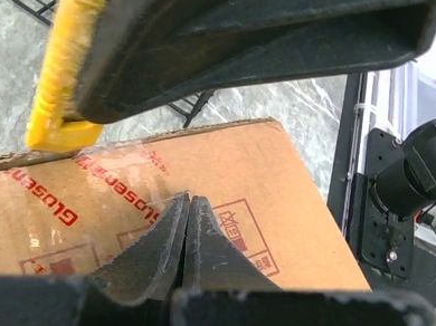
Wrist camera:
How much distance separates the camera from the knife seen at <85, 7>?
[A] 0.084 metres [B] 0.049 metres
[A]
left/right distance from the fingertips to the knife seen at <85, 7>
Left: 0.018 metres.
